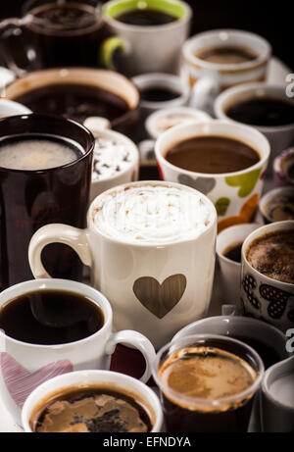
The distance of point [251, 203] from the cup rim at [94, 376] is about 0.227 m.
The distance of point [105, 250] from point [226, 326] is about 0.094 m.
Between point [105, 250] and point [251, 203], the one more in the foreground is point [105, 250].
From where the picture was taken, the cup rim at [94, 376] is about 0.693 m away.
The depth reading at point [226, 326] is 0.749 m.
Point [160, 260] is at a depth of 0.733 m.
